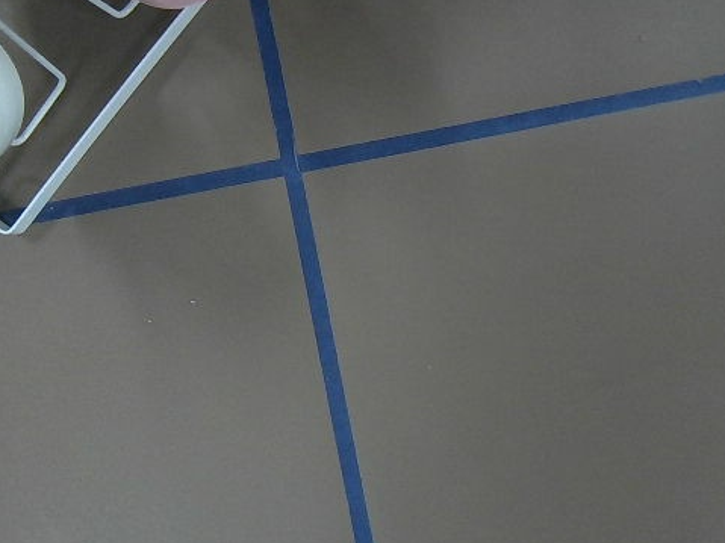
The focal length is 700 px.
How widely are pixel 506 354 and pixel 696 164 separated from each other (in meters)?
0.152

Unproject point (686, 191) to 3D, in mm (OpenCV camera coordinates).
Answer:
(182, -45, 389)

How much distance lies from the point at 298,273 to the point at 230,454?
0.352 feet

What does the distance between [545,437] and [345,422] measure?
0.370 feet

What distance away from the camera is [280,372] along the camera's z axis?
1.287 ft

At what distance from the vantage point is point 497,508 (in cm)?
39.8

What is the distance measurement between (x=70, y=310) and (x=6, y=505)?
113 millimetres

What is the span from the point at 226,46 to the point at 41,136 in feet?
0.361

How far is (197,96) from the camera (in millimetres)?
384

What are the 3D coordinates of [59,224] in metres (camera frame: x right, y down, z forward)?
(-0.164, -0.025, 0.386)

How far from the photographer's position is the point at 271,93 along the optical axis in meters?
0.383

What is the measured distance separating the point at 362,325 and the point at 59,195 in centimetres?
17.8

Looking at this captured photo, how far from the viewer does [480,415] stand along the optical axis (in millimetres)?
395

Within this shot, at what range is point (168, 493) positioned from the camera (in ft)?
1.297

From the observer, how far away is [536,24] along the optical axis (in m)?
0.383

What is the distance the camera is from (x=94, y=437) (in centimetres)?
39.3

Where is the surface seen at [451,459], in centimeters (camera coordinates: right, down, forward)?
(5.0, 10.5, 39.6)

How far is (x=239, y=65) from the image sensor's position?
1.256 feet
